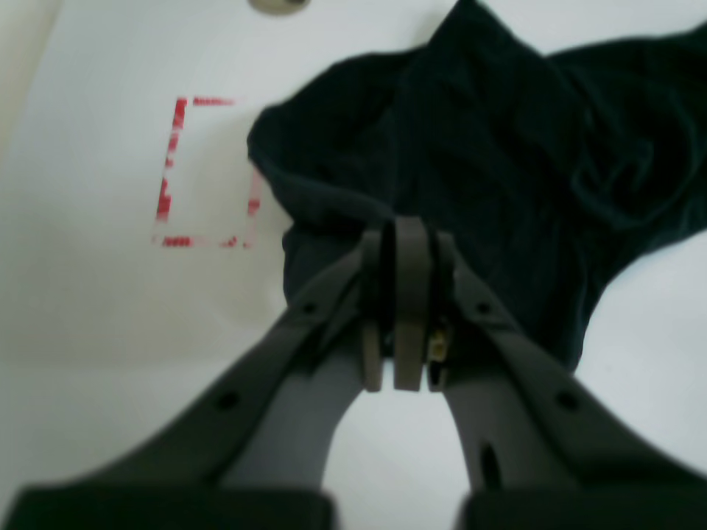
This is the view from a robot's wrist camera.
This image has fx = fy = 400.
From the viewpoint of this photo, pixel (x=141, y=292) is 13.2 inches away.
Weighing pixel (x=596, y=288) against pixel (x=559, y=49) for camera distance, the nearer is pixel (x=596, y=288).
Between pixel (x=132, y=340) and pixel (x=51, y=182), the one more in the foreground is pixel (x=132, y=340).
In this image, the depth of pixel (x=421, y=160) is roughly 13.5 inches.
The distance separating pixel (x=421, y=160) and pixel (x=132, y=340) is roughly 10.6 inches.
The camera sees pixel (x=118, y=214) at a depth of 14.2 inches.
